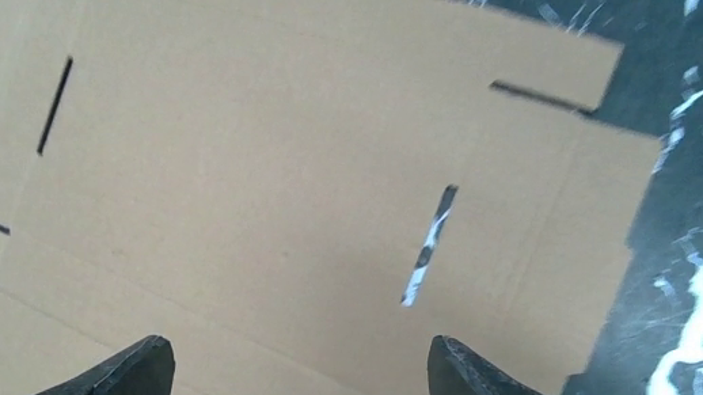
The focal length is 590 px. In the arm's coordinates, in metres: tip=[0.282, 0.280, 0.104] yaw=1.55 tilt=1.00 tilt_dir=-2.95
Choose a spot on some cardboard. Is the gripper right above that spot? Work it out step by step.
Cardboard: pixel (280, 110)
Where the gripper would land: (375, 344)
Offset right in the image ≈ -0.039 m
Offset up in the image ≈ 0.100 m
Image right, in the arm's axes = (cos(yaw), sin(yaw)) = (cos(1.55), sin(1.55)) = (0.021, 1.000)
Image up, in the arm's axes = (-sin(yaw), cos(yaw)) = (-1.000, 0.021)
Move = offset right × image right + offset up × image up = -0.039 × (0.021, 1.000) + 0.100 × (-1.000, 0.021) = (-0.101, -0.037) m
Target = tip + move = (0.282, 0.280) + (-0.101, -0.037) = (0.181, 0.243) m
Length of the move = √((-0.101)² + (-0.037)²) = 0.108 m
Lined up (within 0.02 m)? 0.108 ≥ 0.02, so no
